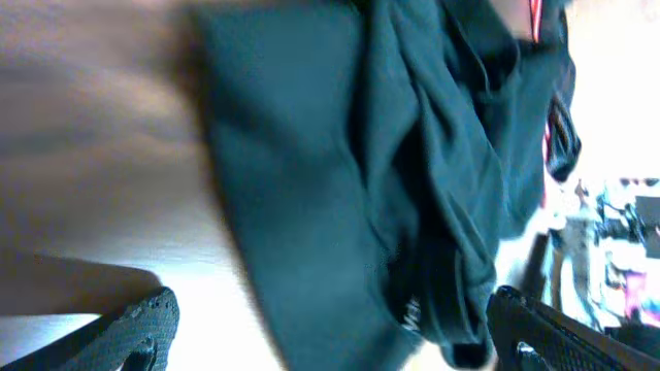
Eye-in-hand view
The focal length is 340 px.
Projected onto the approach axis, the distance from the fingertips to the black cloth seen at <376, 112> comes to 71 millimetres.
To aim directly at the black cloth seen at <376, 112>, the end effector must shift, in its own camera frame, up.
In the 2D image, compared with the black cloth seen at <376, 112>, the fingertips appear lower.
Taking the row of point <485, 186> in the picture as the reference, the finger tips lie below it.
